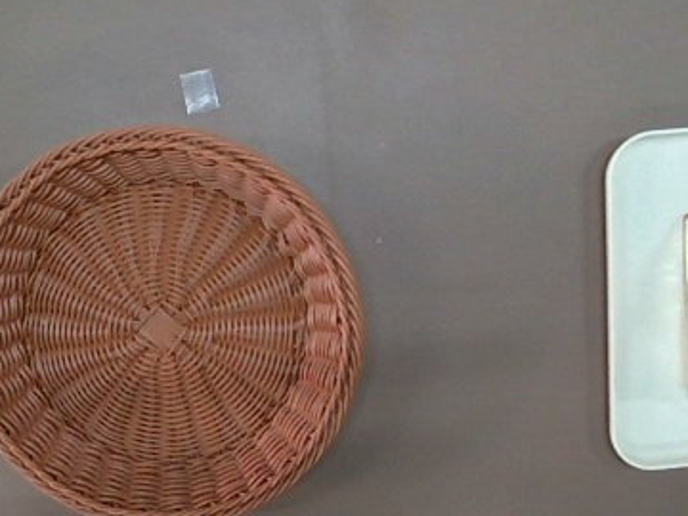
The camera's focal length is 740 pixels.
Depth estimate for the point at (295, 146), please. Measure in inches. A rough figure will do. Roughly 23 inches from the viewpoint.
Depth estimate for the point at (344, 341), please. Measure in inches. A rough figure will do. Roughly 21 inches from the viewpoint.
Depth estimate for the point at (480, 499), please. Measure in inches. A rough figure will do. Roughly 24 inches from the viewpoint.
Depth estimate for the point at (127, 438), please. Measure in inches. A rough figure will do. Roughly 22 inches from the viewpoint.
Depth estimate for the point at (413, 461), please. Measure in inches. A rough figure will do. Roughly 23 inches from the viewpoint.
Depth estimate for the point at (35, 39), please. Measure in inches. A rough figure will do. Roughly 22 inches from the viewpoint.
